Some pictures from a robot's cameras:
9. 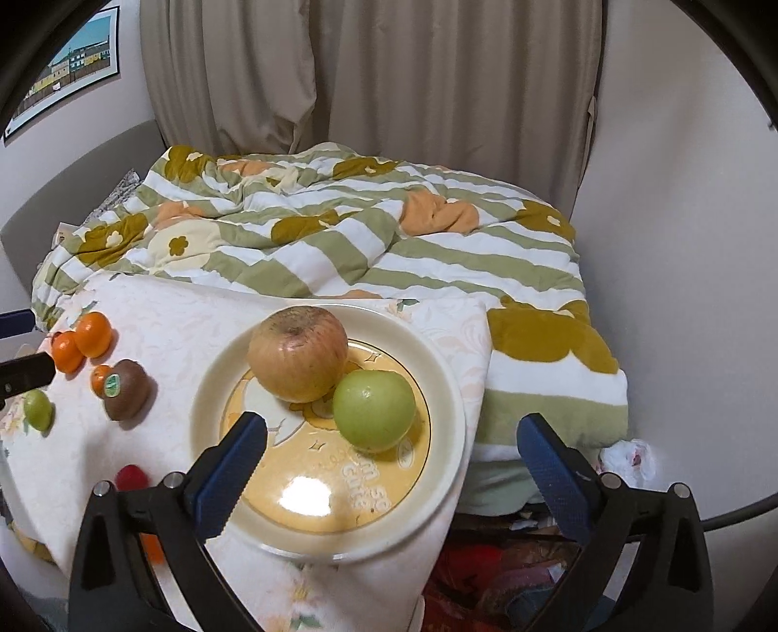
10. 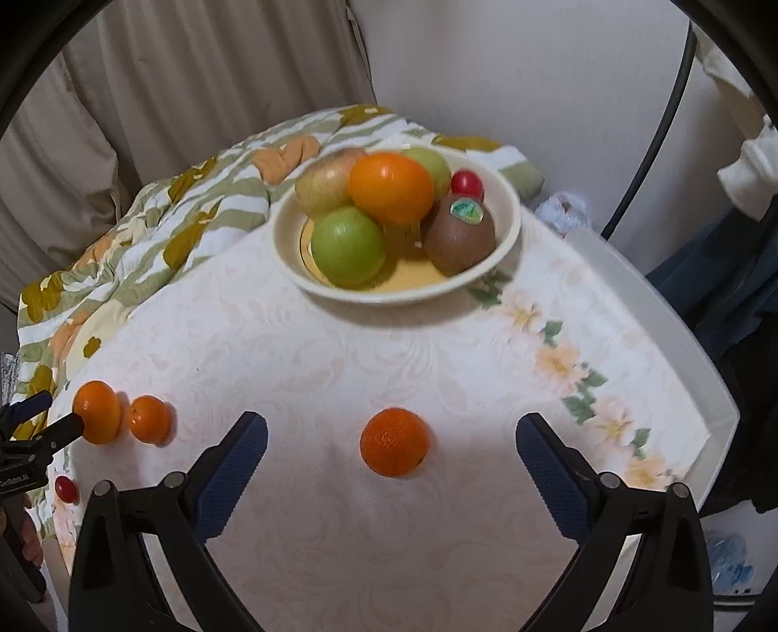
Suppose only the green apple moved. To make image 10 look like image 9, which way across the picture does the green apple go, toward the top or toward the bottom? Toward the bottom
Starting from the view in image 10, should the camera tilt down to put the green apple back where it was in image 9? No
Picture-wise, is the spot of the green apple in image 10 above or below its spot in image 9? Above
